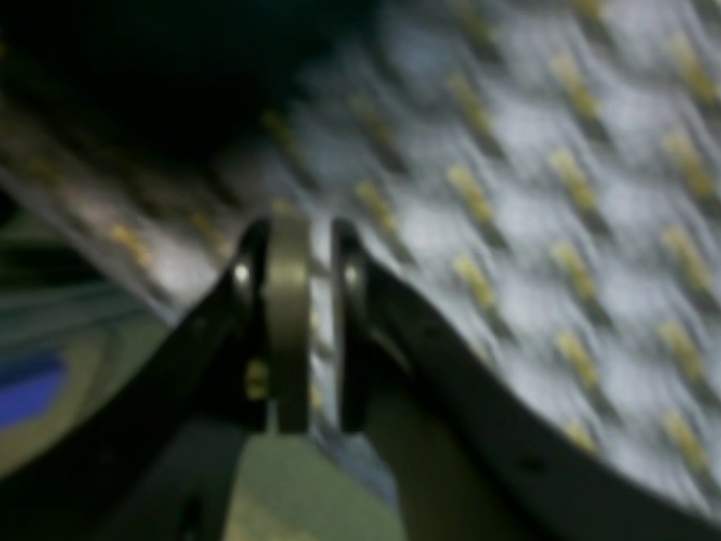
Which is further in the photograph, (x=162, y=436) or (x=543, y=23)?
(x=543, y=23)

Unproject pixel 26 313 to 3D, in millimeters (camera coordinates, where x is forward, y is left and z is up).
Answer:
(296, 206, -26)

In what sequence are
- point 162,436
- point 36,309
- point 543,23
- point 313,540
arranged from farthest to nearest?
point 313,540 > point 36,309 > point 543,23 > point 162,436

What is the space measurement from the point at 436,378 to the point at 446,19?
116 millimetres

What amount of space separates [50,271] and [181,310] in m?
0.211

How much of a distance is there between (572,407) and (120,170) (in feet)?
0.521

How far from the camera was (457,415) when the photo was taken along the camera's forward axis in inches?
2.56

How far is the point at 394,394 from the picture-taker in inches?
3.25

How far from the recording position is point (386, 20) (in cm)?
15.0

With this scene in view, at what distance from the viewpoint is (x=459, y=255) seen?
15.3cm

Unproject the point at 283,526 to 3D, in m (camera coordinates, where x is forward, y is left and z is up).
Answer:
(0.888, 0.139, -0.460)

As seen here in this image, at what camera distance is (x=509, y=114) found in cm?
14.8

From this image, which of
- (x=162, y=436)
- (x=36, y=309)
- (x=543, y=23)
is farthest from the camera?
(x=36, y=309)

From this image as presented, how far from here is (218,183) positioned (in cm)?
15.9

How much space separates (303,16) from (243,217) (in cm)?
6.2

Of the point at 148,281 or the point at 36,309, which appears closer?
the point at 148,281

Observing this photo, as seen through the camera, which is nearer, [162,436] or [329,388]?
[162,436]

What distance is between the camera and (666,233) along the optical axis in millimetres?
147

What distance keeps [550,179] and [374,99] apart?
55 millimetres

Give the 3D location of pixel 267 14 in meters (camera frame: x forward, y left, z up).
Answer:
(0.153, 0.028, 0.077)

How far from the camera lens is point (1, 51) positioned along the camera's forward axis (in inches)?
6.42

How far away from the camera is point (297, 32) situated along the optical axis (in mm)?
153

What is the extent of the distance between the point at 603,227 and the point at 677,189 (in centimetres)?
2.1
